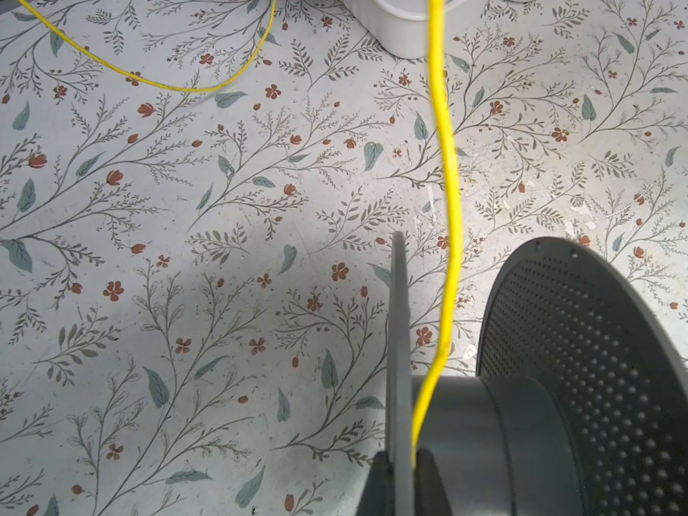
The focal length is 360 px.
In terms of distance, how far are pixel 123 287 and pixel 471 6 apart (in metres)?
0.424

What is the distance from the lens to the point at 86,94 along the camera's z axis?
41.6 cm

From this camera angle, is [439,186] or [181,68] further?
[181,68]

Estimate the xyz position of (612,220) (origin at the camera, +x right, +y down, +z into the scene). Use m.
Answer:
(0.278, -0.037, 0.334)

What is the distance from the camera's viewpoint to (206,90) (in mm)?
409

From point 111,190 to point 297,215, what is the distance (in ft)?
0.576

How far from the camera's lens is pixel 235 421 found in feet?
1.026

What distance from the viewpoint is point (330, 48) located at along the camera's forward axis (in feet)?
1.366

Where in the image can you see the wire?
[450, 178]

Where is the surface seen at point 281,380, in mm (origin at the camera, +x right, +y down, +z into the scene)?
(-51, 98, 319)

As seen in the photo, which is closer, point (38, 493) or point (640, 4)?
point (38, 493)

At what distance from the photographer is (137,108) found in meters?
0.408

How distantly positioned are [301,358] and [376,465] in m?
0.243

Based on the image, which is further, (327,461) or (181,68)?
(181,68)

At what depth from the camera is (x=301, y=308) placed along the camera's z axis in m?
0.335

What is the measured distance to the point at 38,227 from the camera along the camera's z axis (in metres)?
0.376

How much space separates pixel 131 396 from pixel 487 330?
295mm

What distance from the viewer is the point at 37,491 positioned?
312mm
